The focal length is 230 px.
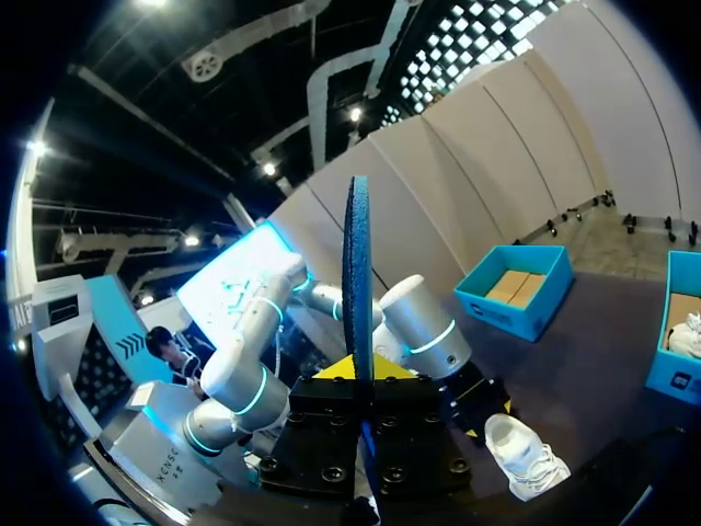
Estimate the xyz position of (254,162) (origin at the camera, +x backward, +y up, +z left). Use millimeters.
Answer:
(-4557, 2520, 2630)

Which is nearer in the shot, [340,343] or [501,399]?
[501,399]

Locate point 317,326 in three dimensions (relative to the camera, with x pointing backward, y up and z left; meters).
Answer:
(-2.211, -0.558, 0.490)

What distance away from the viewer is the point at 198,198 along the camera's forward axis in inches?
159.29

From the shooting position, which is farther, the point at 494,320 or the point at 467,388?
the point at 494,320

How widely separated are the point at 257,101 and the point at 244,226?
2850 mm

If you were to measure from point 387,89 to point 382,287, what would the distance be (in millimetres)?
4824

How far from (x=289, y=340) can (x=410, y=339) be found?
212.1cm

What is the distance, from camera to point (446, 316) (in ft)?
1.263

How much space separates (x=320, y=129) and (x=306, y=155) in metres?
0.779

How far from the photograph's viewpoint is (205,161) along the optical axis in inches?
138.71

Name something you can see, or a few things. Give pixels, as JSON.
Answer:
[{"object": "insole", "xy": [358, 275]}]

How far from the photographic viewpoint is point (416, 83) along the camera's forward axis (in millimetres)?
3664

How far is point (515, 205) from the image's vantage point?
2108mm

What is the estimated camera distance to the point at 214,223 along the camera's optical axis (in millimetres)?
4719

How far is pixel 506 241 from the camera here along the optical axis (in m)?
2.312

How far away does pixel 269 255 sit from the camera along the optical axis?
1833mm

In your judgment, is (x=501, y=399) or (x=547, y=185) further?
(x=547, y=185)
